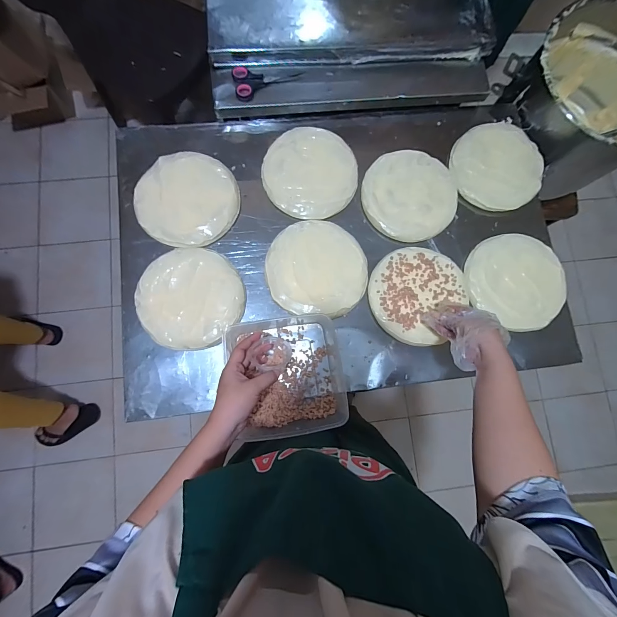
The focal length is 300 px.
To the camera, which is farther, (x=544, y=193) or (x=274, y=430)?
(x=544, y=193)

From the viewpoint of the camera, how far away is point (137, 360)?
558 millimetres

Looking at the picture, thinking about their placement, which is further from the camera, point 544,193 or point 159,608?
point 544,193

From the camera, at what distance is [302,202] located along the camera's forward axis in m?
0.621

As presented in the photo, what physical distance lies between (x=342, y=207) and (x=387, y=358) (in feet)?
1.071

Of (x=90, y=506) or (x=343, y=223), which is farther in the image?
(x=90, y=506)

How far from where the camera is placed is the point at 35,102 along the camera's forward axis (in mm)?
1221

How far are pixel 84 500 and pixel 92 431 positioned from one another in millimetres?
258

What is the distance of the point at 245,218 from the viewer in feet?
2.056

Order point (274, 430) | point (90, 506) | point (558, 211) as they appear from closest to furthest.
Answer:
point (274, 430), point (558, 211), point (90, 506)

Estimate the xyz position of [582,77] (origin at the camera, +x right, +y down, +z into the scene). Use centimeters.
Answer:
(72.6, -61.1, 79.0)

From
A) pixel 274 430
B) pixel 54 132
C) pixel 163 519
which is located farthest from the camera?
pixel 54 132

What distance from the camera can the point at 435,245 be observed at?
0.633 m

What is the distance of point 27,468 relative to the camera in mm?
1145

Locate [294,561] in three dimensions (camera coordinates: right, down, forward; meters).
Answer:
(-0.009, 0.174, 0.205)

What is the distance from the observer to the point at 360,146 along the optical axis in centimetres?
65.5

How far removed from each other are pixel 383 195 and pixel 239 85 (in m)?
0.365

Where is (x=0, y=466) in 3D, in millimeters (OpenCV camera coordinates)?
(-1189, 609, 1150)

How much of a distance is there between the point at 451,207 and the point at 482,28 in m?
0.375

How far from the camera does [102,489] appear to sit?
117.2cm

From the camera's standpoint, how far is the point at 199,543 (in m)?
0.221

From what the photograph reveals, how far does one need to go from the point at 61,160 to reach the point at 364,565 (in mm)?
1823

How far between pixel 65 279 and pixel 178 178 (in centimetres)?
110.6
